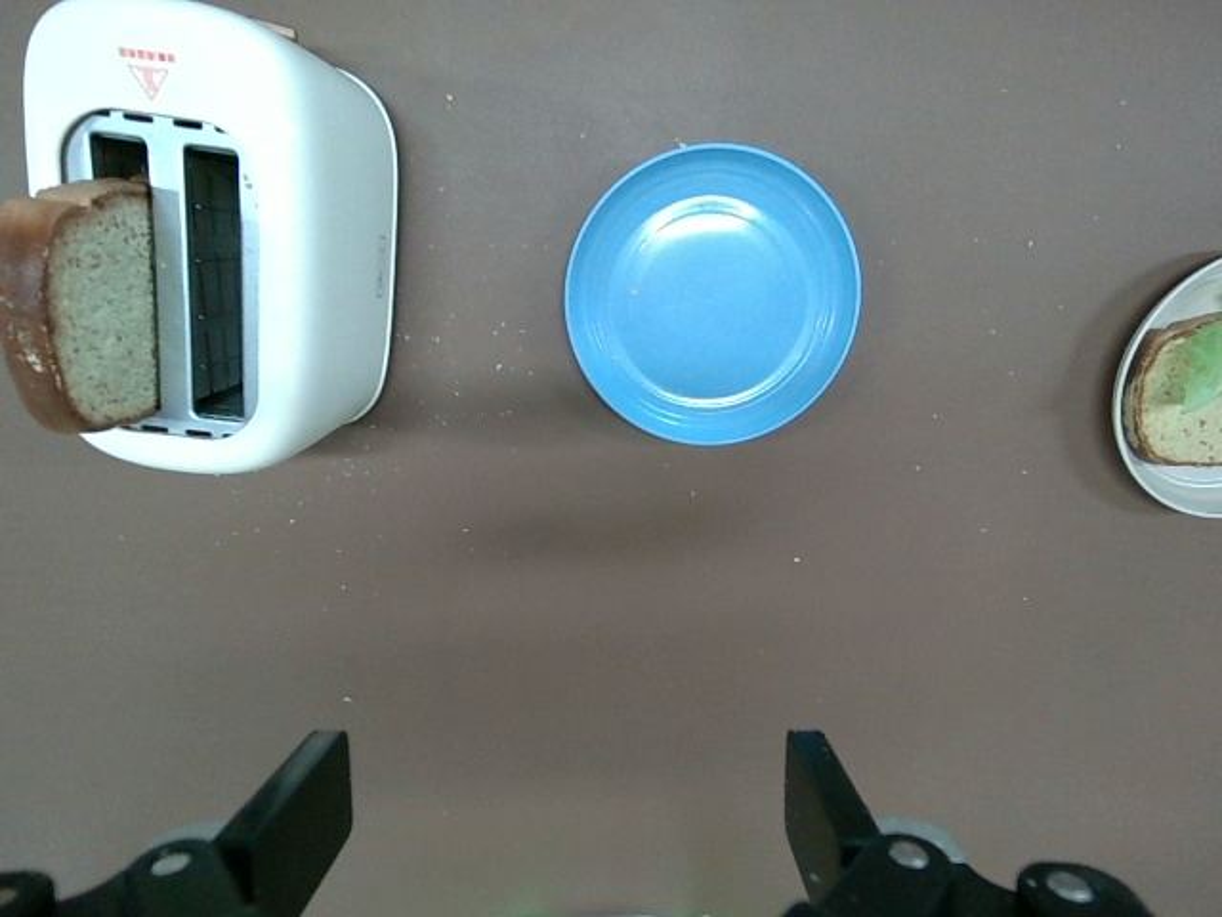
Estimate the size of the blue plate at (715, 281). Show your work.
Physical size: about 19.6 cm
Edges: (713, 146), (713, 444)
Apparent size = 444 - 146 = 298 px
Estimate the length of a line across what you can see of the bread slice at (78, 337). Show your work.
Physical size: about 10.3 cm
Edges: (74, 184), (82, 431)
Apparent size = sqrt((82 - 74)^2 + (431 - 184)^2) = 247 px
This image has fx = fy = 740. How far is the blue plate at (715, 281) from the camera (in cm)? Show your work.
Distance = focal length * physical size / apparent size = 740 * 19.6 / 298 = 48.7 cm
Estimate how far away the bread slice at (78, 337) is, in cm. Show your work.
Distance = focal length * physical size / apparent size = 740 * 10.3 / 247 = 30.9 cm
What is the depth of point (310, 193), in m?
0.354
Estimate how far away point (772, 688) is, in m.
0.610
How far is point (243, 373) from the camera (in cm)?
36.6
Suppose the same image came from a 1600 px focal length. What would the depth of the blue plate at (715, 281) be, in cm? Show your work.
Distance = focal length * physical size / apparent size = 1600 * 19.6 / 298 = 105.2 cm
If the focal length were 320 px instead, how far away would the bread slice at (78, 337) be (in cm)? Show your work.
Distance = focal length * physical size / apparent size = 320 * 10.3 / 247 = 13.3 cm
